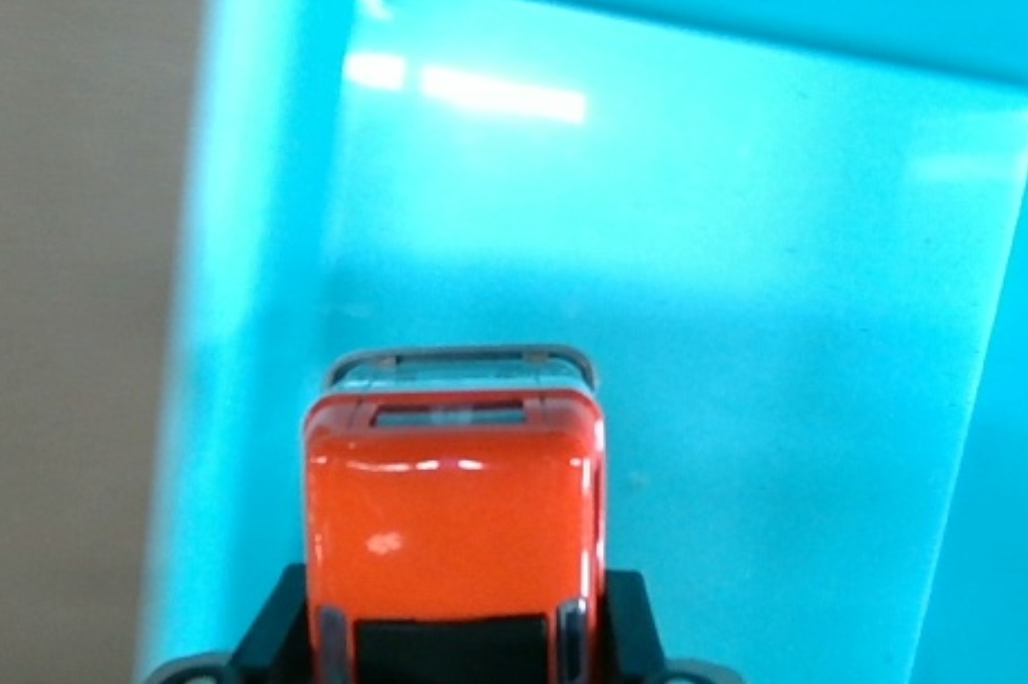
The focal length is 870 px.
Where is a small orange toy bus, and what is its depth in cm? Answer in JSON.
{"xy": [454, 457], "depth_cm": 12.3}
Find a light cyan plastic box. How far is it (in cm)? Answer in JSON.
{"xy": [857, 159], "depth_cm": 27.6}
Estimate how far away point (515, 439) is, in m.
0.125
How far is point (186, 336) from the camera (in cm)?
27.0
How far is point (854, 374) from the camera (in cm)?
28.5
